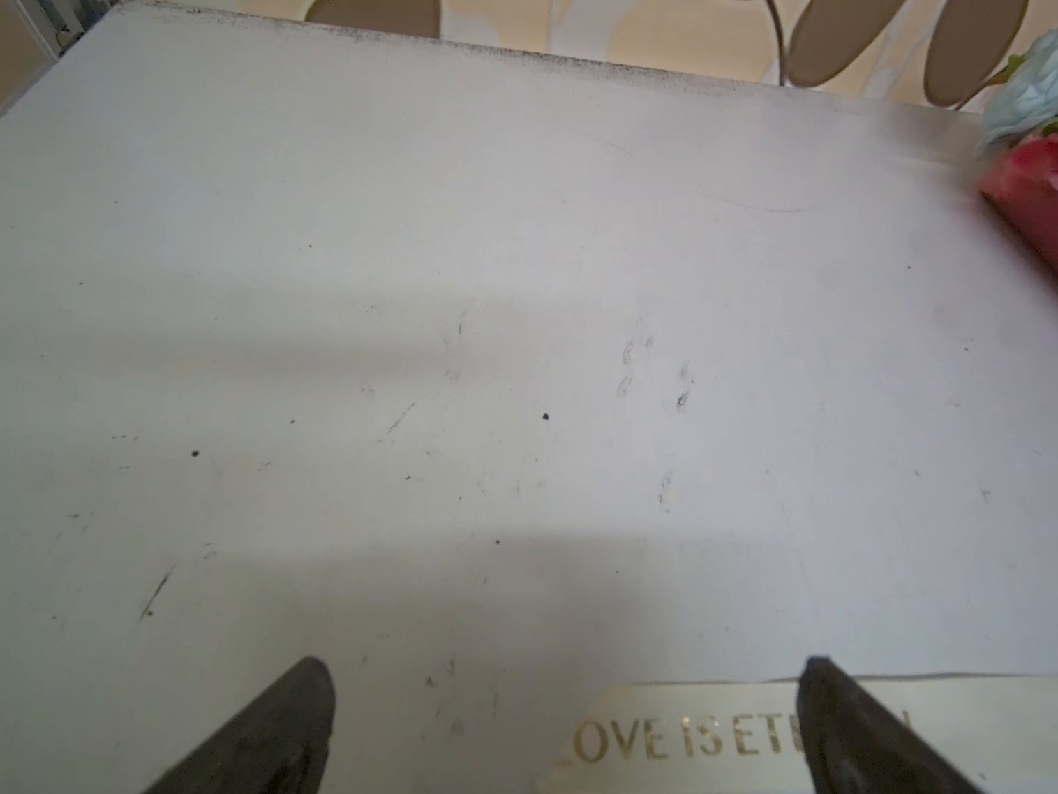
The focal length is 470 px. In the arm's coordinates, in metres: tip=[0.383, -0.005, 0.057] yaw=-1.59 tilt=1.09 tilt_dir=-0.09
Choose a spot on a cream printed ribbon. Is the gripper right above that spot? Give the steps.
Cream printed ribbon: at (664, 740)
Where the gripper would land: (541, 713)
Offset right in the picture: about 0.035 m
Offset up in the picture: about -0.006 m
Picture right, in the arm's axes = (cos(yaw), sin(yaw)) = (cos(-1.59), sin(-1.59)) = (-0.019, -1.000)
Picture up, in the arm's axes = (-sin(yaw), cos(yaw)) = (1.000, -0.019)
Move = offset right * picture right + offset up * picture up = 0.035 * (-0.019, -1.000) + (-0.006) * (1.000, -0.019) = (-0.007, -0.035) m
Target = tip + move = (0.383, -0.005) + (-0.007, -0.035) = (0.376, -0.040) m
Distance to move = sqrt((-0.007)^2 + (-0.035)^2) = 0.036 m
Lined up (within 0.02 m)? 0.036 >= 0.02, so no
